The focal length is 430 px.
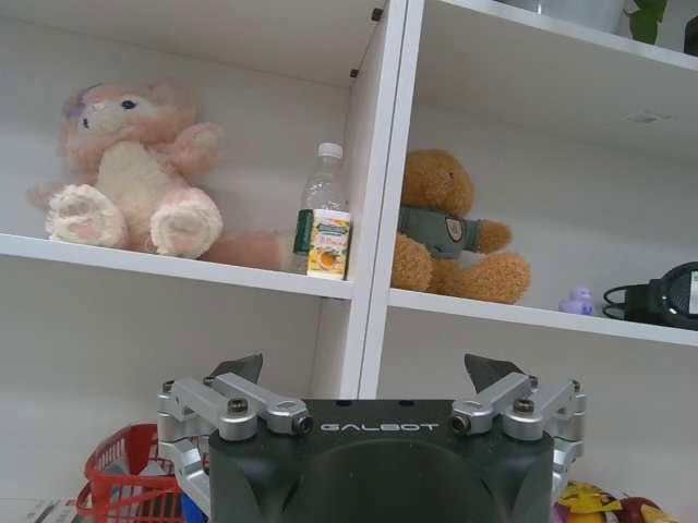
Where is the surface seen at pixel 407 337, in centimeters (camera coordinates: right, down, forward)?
(10.2, 11.8, 69.3)

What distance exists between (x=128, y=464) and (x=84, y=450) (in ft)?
0.29

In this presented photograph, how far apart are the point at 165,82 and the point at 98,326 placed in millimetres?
364

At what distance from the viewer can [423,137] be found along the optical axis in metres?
0.71

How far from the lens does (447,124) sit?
72.2 cm

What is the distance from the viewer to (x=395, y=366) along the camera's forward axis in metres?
0.69

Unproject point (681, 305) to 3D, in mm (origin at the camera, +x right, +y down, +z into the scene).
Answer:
(464, 56, 582)

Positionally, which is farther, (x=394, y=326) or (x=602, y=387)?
(x=602, y=387)

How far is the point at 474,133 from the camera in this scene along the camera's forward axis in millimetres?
731

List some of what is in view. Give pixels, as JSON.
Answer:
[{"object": "clear bottle", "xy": [325, 185]}]

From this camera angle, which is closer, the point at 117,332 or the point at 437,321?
the point at 117,332

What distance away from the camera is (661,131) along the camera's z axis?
69.6 cm

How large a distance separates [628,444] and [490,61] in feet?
2.28

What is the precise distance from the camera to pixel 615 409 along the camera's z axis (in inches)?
29.60

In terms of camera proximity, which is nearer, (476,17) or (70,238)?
(70,238)

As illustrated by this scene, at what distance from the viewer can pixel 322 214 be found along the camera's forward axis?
48.4cm

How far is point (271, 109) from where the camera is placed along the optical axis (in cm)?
67.3

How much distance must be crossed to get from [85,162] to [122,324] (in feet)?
0.75
